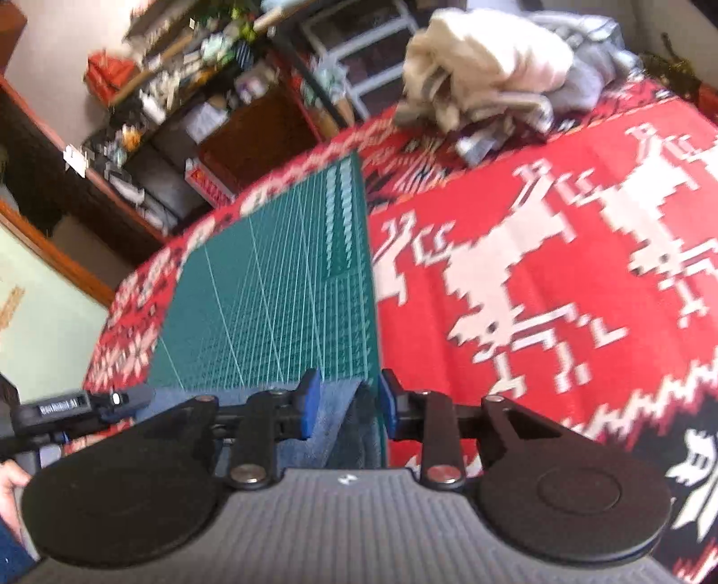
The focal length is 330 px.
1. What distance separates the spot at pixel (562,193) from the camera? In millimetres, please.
177
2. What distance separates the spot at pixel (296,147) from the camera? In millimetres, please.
1429
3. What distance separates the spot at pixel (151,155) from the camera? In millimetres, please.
1761
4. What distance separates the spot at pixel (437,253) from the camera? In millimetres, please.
211
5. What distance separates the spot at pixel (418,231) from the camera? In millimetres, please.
233
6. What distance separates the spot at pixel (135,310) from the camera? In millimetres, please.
499
